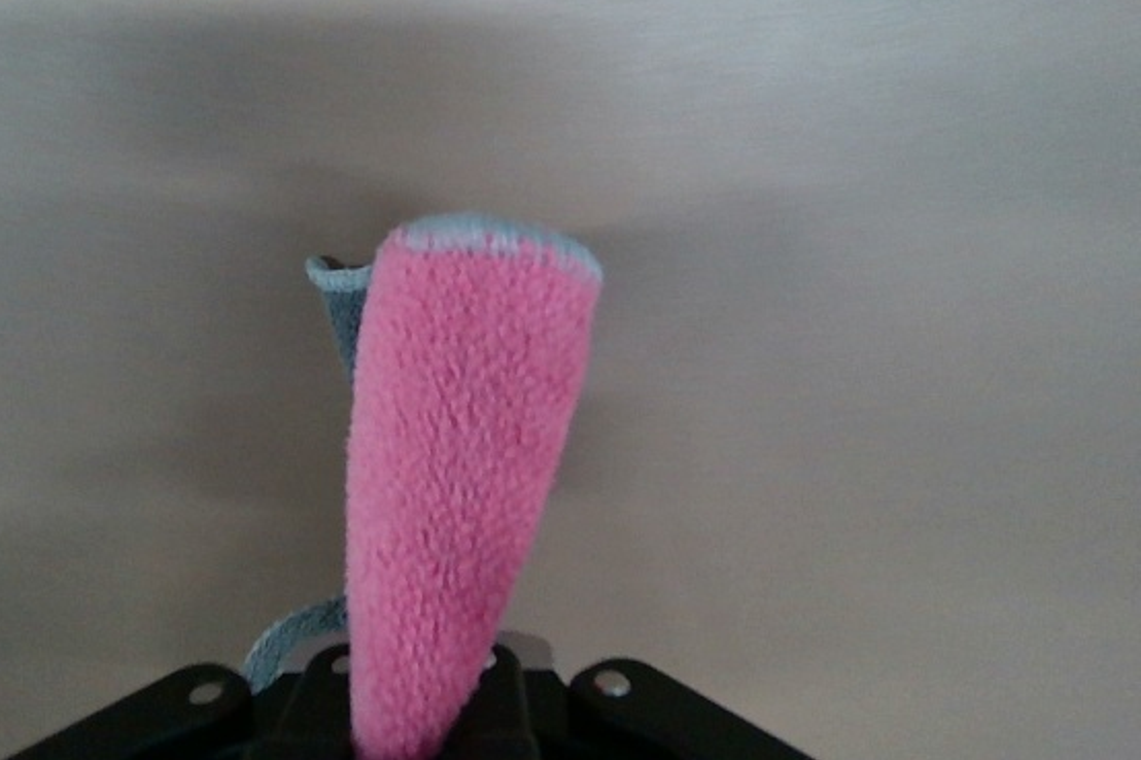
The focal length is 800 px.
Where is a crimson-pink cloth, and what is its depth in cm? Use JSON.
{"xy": [474, 336], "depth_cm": 10.6}
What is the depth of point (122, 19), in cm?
17.5
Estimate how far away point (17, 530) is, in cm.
21.5
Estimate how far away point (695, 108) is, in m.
0.176
